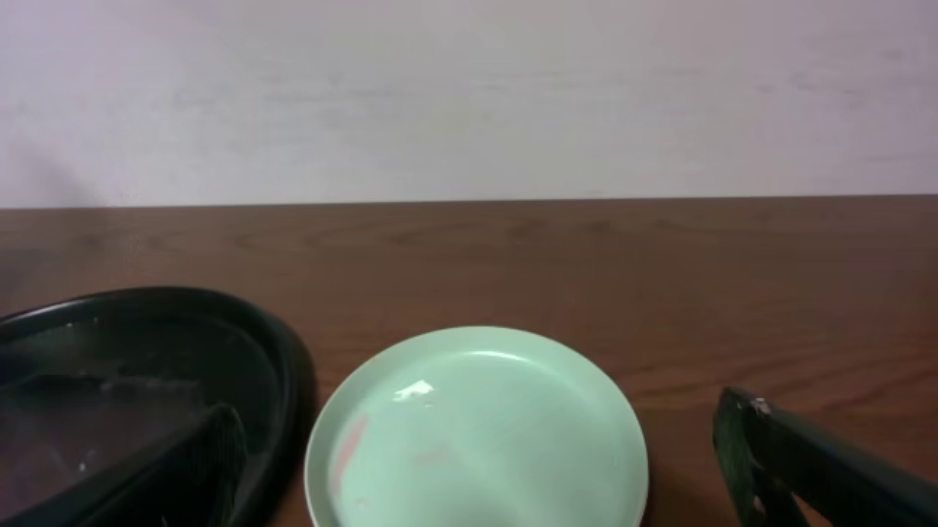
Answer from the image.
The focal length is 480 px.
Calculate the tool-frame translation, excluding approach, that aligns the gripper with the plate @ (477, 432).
right by 0.7 cm, down by 14.6 cm
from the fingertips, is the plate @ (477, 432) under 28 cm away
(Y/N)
Y
